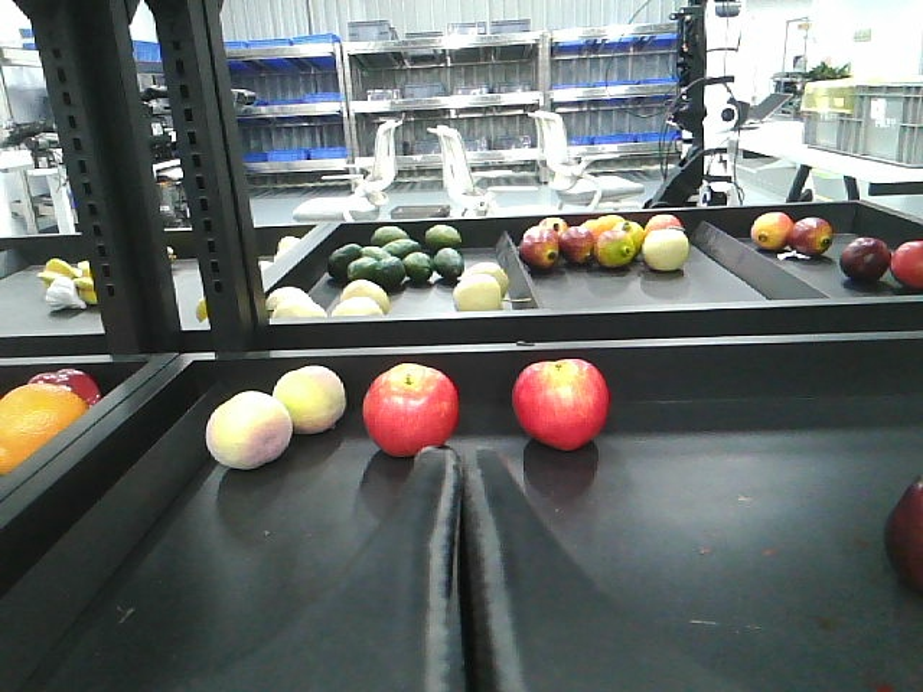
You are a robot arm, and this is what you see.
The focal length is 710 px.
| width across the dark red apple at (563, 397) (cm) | 9.5 |
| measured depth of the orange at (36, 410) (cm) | 71.6 |
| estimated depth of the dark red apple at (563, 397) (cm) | 69.8 |
